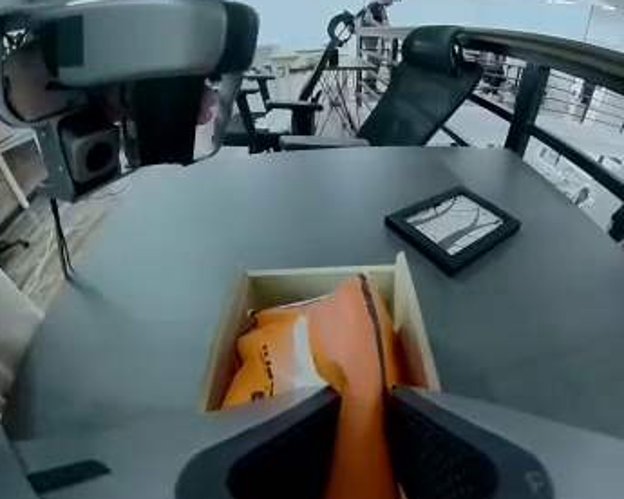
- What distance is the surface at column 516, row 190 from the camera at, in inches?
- Close to 14.9in.
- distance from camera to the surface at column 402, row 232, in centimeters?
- Its depth is about 31.4cm.
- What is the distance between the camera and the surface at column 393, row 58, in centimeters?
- It's 161.2cm away.
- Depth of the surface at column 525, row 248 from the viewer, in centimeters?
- 27.9cm or so.
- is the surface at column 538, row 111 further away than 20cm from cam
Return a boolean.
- True
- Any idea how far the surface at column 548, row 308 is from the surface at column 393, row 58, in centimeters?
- Close to 198.4cm.
